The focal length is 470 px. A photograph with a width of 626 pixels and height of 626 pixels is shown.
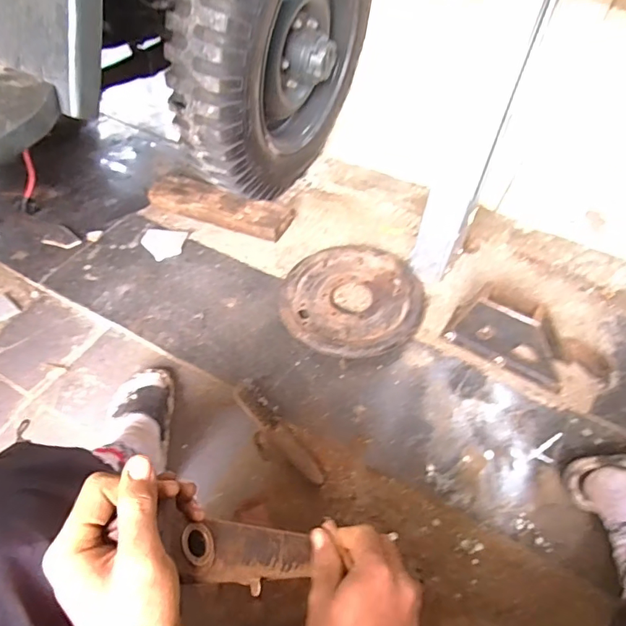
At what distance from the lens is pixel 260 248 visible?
1.098 metres

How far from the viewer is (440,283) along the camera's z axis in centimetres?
101.1

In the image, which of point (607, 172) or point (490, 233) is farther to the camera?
point (607, 172)

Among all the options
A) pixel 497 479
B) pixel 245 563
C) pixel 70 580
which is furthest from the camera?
pixel 497 479

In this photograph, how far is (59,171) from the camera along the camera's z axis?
123.0cm

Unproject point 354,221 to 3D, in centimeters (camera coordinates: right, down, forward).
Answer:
(9.9, -22.2, 113.1)

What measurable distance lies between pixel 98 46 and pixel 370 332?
0.629 m

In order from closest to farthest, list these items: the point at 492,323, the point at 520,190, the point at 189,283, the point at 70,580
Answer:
the point at 70,580 → the point at 492,323 → the point at 189,283 → the point at 520,190

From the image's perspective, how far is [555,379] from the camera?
0.889 metres

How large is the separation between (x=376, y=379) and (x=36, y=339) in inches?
26.53

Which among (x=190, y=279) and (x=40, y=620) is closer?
(x=40, y=620)

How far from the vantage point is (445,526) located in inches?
28.83

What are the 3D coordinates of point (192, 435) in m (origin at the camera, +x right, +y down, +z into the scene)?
(-0.209, 0.213, 0.815)

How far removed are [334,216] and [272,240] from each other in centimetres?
17.1

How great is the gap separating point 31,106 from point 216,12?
0.339 metres

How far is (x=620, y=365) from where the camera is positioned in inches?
35.49

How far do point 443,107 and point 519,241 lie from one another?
1.465ft

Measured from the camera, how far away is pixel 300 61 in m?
0.950

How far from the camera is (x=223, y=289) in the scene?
1.013 metres

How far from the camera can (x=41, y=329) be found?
0.941 m

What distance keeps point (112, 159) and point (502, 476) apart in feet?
3.976

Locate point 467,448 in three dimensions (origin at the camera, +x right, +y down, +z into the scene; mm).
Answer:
(268, 234, 811)

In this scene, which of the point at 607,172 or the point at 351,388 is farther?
the point at 607,172
